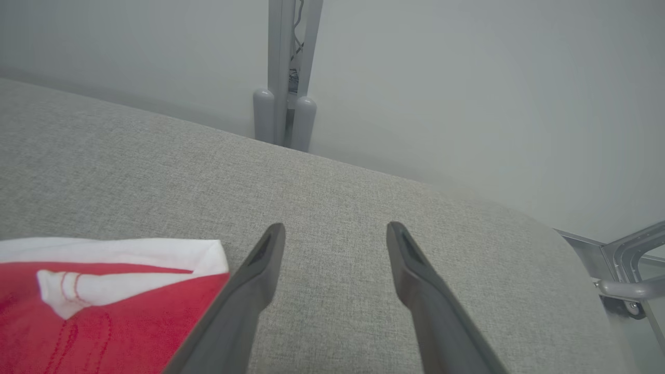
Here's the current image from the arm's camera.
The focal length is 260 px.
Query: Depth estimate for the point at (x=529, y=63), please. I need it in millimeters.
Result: 371 millimeters
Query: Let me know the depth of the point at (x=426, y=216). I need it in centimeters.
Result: 24.7 centimeters
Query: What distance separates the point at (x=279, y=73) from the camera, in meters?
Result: 0.460 meters
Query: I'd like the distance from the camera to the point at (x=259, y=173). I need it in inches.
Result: 8.7 inches
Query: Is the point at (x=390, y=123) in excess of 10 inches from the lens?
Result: yep
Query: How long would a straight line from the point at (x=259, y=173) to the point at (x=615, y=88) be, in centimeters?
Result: 53.2 centimeters
